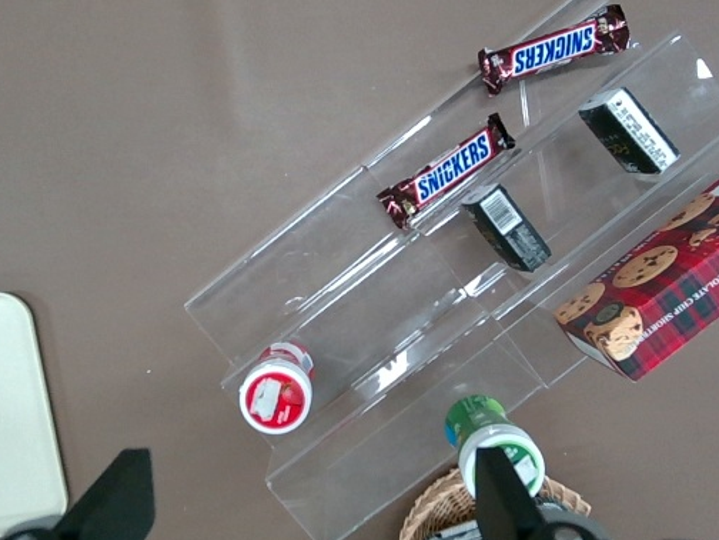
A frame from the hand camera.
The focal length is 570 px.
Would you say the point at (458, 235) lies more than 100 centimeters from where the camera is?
no
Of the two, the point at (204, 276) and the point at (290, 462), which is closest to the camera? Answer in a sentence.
The point at (290, 462) is the nearer one.
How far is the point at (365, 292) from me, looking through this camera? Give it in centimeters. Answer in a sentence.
The depth is 57.9 centimeters.
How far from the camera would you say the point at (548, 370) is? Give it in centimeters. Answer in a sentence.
It's about 45.9 centimeters away.
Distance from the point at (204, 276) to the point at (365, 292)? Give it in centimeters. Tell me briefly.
About 16.4 centimeters.
